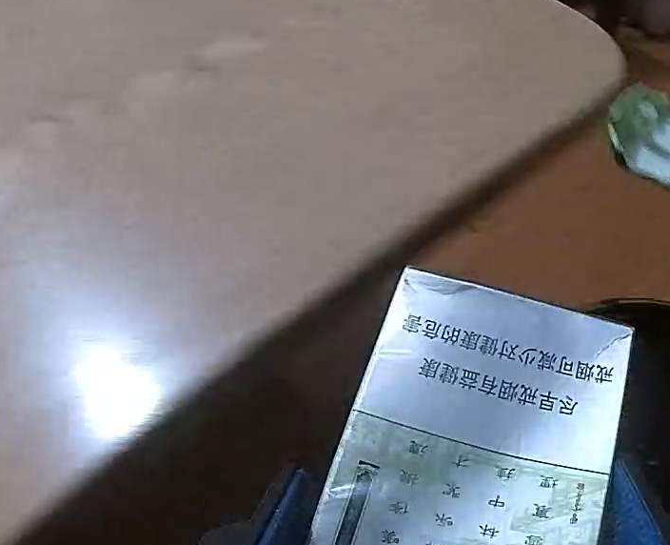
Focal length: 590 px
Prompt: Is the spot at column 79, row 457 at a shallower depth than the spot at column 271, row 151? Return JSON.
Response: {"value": true}

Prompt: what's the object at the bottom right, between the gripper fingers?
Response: It's a pack of cigarettes with Chinese text on it.

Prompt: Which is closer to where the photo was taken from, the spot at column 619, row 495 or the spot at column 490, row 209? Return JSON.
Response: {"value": "spot at column 619, row 495"}

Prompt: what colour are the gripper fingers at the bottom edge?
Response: Dark blue

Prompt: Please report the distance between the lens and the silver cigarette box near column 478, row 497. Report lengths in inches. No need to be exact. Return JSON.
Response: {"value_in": 4}

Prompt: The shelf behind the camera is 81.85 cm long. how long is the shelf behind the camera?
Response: 81.85 cm

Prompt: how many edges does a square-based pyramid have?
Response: A square-based pyramid has eight edges.

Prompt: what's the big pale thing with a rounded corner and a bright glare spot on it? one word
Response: Table

